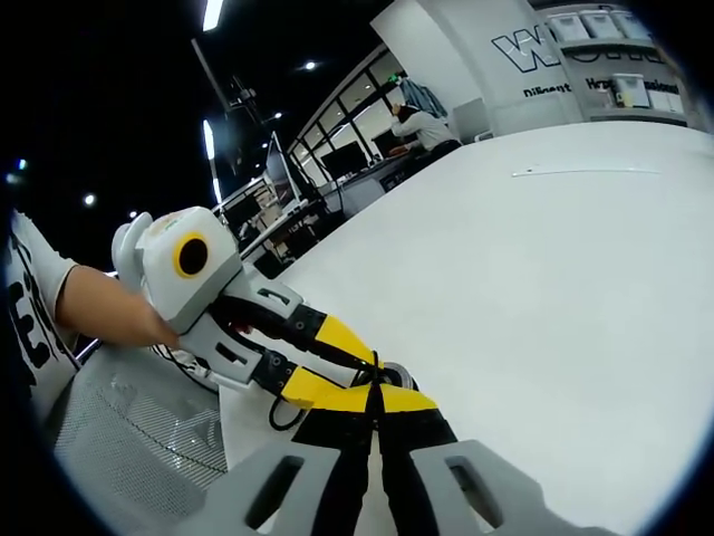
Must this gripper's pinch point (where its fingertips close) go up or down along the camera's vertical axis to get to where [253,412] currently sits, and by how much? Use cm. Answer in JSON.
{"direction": "down", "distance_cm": 7.9}

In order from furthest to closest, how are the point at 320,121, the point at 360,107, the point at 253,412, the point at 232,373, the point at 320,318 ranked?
the point at 320,121 → the point at 360,107 → the point at 253,412 → the point at 320,318 → the point at 232,373

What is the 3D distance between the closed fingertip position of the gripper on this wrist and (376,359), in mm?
18

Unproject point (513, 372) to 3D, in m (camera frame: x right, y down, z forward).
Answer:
(0.084, 0.056, 0.109)

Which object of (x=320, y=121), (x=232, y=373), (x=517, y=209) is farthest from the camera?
(x=320, y=121)

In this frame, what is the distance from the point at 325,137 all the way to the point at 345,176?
2.417 meters

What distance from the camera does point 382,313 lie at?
23.1 cm

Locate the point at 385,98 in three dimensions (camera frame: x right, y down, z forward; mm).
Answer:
(267, -2598, 2789)

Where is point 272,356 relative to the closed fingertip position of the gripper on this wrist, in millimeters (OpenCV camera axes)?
(-63, -11, 7)

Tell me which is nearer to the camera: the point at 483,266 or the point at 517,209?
the point at 483,266

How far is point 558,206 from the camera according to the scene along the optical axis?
0.673 feet

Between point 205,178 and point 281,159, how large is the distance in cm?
409.7

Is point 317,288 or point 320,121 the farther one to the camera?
point 320,121

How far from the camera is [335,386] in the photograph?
0.125m

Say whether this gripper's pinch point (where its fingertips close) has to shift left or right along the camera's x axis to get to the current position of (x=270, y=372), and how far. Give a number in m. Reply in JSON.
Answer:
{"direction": "left", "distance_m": 0.063}

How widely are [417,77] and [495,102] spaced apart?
820 mm

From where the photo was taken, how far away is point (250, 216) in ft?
9.831

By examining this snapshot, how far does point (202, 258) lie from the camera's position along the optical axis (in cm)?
12.6

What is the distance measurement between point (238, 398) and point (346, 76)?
3.907m

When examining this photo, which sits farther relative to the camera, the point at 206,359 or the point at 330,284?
the point at 330,284

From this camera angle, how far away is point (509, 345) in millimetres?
126

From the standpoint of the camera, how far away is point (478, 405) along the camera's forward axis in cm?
10.6

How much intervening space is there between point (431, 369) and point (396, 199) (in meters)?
0.529

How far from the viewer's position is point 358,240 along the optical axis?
0.472 metres

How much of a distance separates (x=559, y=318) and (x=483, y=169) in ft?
1.552

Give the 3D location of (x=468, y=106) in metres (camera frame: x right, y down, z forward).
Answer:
(0.907, -1.514, 1.594)

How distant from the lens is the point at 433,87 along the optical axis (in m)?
1.683
